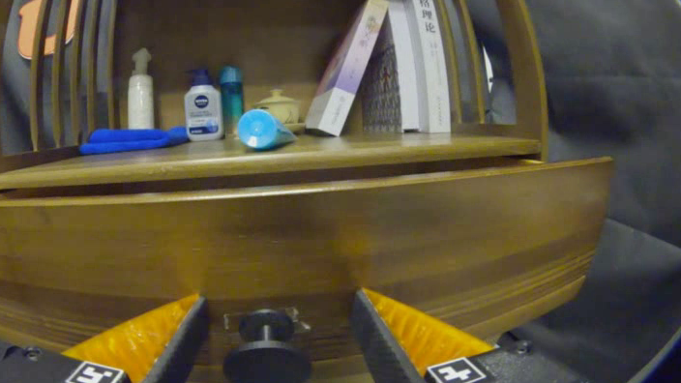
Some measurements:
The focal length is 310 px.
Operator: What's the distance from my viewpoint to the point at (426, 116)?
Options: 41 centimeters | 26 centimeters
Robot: 41 centimeters
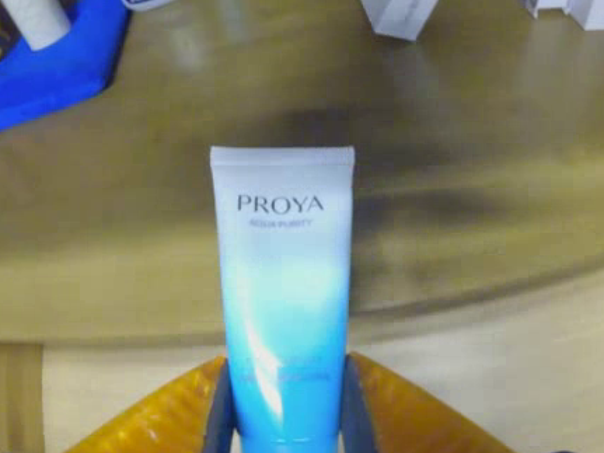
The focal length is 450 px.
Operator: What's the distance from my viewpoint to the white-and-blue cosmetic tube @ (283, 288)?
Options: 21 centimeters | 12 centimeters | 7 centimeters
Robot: 12 centimeters
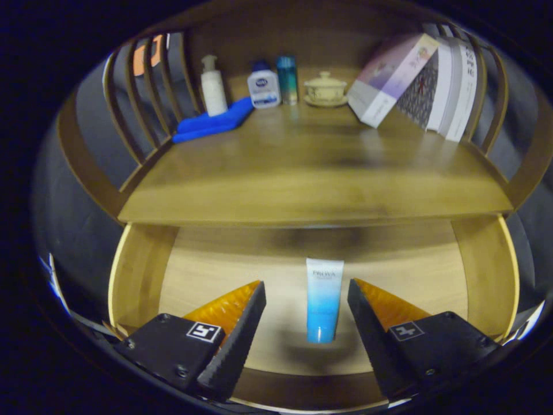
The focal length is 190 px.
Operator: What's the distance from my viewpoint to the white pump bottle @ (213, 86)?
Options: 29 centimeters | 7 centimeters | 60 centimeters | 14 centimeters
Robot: 29 centimeters
